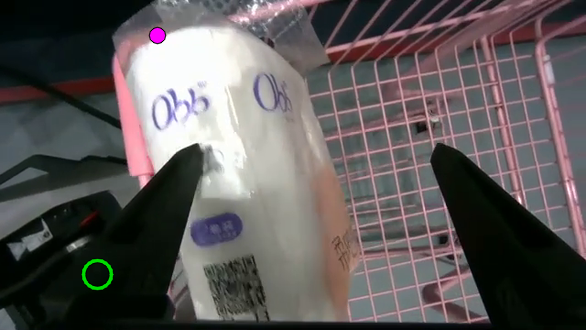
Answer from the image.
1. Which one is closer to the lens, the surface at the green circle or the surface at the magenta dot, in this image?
The surface at the green circle.
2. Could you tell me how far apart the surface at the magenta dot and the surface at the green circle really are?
~11.0 cm.
